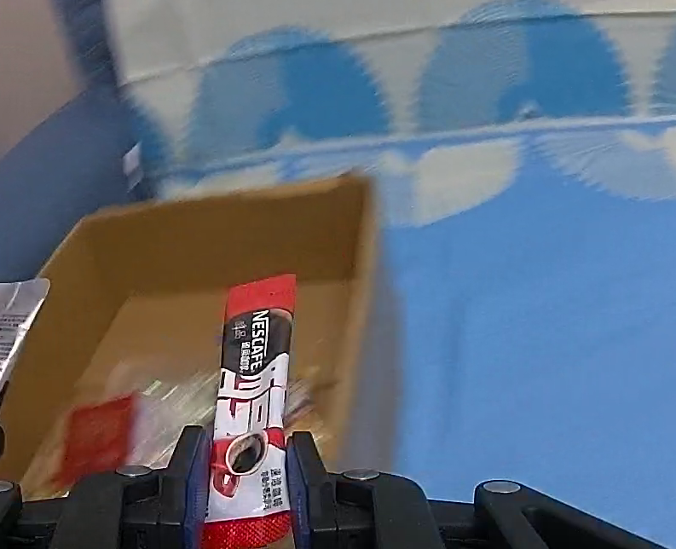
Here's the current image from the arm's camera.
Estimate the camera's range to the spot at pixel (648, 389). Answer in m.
0.427
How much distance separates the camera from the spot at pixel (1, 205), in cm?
61.7
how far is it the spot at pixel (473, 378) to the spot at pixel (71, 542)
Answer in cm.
43.8
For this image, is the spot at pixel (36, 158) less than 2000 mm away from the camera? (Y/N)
Y
